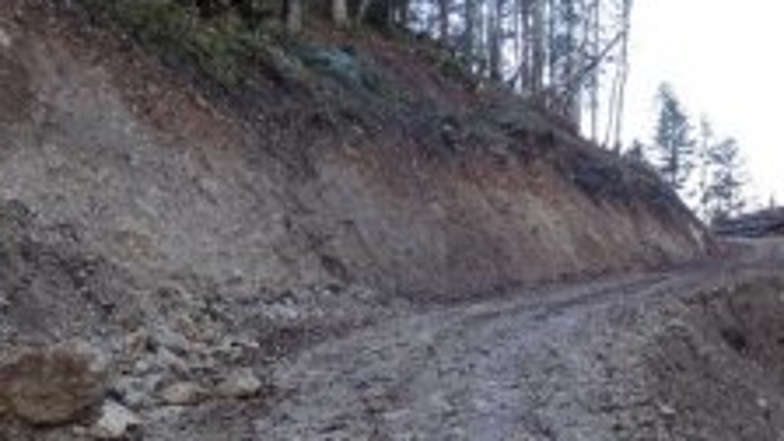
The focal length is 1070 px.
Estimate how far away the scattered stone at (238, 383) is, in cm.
864.8
